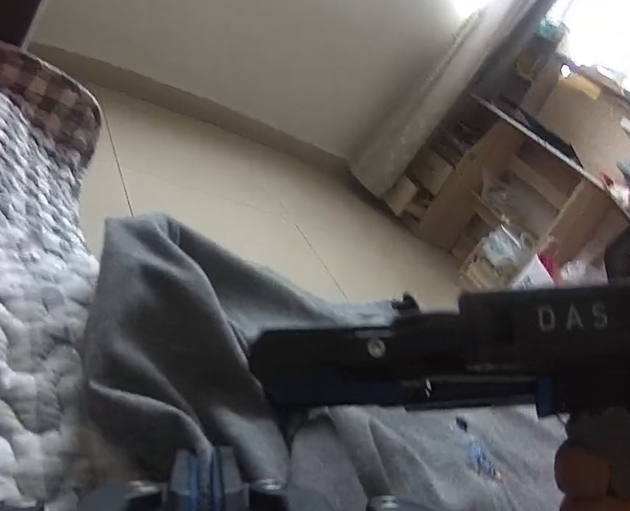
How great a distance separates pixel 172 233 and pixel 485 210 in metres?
2.415

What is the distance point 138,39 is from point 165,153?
60.7cm

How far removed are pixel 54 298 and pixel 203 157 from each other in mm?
1673

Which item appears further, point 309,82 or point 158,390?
point 309,82

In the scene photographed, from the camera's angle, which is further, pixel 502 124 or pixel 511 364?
pixel 502 124

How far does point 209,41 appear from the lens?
80.97 inches

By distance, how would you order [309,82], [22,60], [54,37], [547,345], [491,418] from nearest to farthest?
[547,345] → [491,418] → [22,60] → [54,37] → [309,82]

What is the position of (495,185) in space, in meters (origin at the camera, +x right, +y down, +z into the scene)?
(0.851, -0.341, 2.485)

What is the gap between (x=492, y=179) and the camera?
2486 mm

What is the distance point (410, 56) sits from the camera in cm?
243.7

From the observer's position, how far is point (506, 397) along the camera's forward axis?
0.509 ft

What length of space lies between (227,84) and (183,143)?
49.2cm

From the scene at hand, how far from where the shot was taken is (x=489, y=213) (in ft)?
8.029

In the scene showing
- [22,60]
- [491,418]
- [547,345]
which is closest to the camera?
[547,345]

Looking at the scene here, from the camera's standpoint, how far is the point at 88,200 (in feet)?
3.823

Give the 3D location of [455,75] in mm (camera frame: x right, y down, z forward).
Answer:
(650, -810, 2348)

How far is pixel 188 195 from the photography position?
149.1 centimetres

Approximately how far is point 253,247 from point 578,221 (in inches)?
53.64

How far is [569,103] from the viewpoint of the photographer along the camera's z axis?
8.087 ft

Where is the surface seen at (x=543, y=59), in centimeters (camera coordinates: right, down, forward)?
(119.0, -100.7, 252.1)

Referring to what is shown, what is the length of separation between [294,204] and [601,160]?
1429 mm

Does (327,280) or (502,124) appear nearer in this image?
(327,280)

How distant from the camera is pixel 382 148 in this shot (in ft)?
8.189
